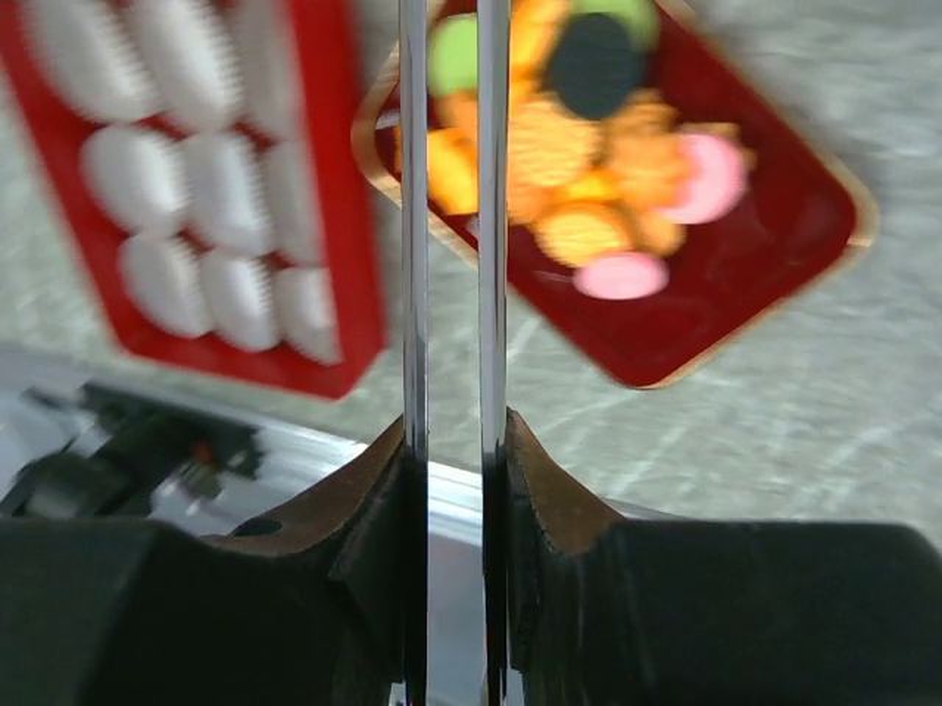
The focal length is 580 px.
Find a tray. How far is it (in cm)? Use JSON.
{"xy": [805, 216], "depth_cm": 29.6}
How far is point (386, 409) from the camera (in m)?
0.474
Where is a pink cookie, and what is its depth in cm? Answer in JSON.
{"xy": [626, 275], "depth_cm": 32.3}
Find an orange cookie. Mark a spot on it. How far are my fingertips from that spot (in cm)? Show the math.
Where the fingertips would meet: at (461, 421), depth: about 14.9 cm
Orange cookie: at (577, 234), depth: about 31.4 cm
Forward = object depth - fingertip depth = 31.4 - 14.9 = 16.5 cm
Right of the fingertips: about 5.7 cm
Down from the fingertips: about -8.1 cm
Distance = sqrt(forward^2 + right^2 + down^2) = sqrt(16.5^2 + 5.7^2 + (-8.1)^2) = 19.2 cm
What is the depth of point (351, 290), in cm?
36.2
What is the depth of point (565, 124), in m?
0.279
